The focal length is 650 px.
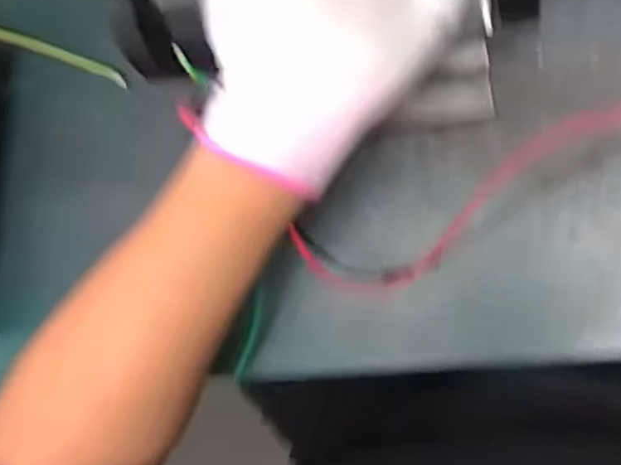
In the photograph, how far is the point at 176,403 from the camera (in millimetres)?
352

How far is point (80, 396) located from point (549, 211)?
0.280 metres

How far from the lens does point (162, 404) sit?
1.136ft

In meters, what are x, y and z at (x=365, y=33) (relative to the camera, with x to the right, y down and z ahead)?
(0.025, -0.084, 0.268)

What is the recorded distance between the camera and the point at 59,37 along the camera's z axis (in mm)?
506

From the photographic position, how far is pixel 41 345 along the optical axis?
361mm

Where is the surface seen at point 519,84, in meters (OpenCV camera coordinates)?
(0.136, -0.095, 0.393)

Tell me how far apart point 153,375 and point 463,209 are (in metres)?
0.208

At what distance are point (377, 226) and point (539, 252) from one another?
0.107 m

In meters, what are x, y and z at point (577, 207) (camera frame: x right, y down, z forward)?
(0.173, -0.016, 0.392)

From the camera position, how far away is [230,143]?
0.298 meters

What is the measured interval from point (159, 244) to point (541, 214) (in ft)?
0.761

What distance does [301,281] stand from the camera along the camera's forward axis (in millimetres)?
436

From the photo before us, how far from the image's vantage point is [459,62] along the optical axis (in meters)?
0.331

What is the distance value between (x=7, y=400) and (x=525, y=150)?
322mm

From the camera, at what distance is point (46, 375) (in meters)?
0.353

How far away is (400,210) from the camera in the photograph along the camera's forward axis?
0.426 m
